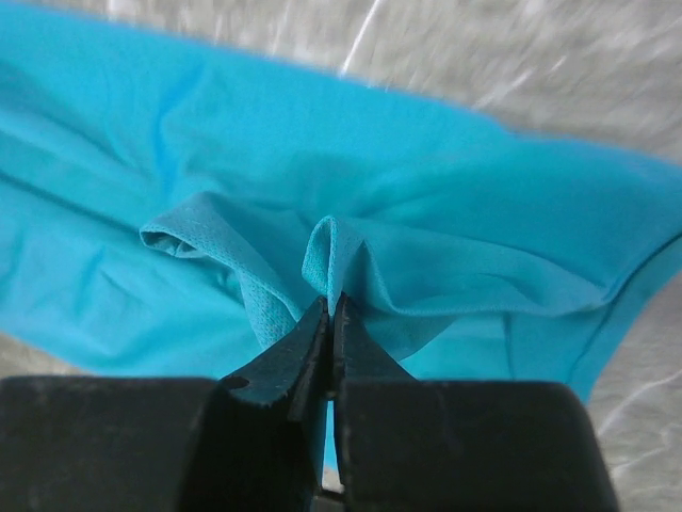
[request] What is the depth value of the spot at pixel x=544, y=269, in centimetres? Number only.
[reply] 20.6
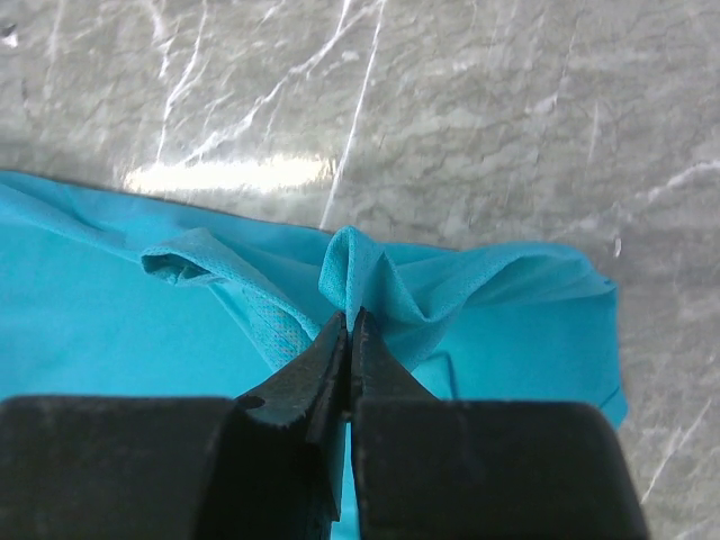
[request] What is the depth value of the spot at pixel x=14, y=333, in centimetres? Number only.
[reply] 28.2
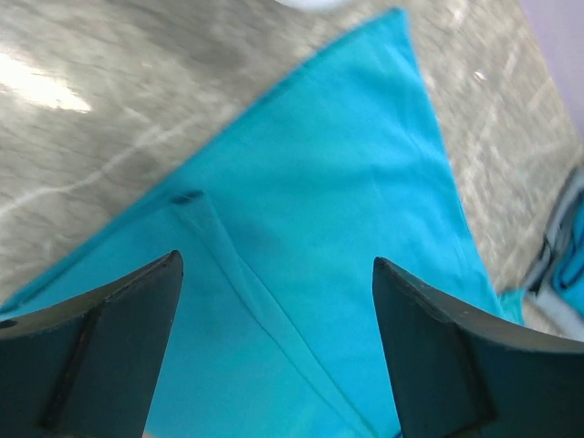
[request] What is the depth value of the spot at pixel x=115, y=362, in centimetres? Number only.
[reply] 9.4
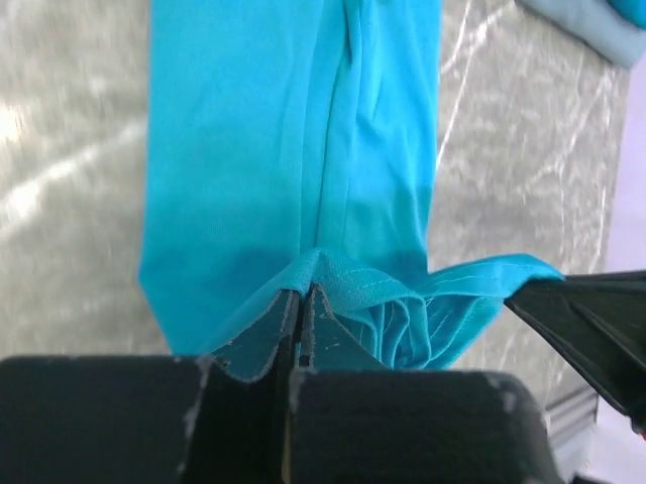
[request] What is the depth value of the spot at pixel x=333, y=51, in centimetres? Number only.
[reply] 26.0
